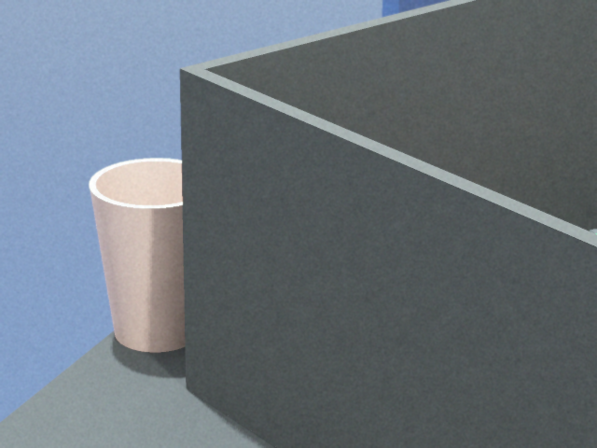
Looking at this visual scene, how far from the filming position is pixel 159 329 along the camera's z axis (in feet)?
2.779

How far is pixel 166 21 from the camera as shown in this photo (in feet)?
14.220

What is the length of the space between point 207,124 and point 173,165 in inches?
4.94

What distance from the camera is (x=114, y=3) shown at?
4.485 meters

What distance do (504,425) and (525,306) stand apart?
5.5 centimetres

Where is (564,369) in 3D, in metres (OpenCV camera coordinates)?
(0.099, 0.054, 0.606)

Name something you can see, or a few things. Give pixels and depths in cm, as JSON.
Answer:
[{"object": "cup", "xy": [143, 251], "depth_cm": 82.3}]

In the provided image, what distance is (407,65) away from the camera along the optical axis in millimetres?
837

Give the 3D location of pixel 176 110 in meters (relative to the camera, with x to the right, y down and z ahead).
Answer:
(-0.279, -0.260, 3.719)

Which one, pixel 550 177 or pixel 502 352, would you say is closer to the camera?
pixel 502 352

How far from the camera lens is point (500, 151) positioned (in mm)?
910

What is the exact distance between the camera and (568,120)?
941mm

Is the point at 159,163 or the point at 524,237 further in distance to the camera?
the point at 159,163

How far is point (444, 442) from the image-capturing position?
672 mm

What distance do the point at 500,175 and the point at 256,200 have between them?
0.230 m

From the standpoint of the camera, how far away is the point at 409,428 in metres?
0.688

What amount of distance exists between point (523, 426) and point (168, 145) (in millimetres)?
2926

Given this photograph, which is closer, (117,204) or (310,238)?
(310,238)
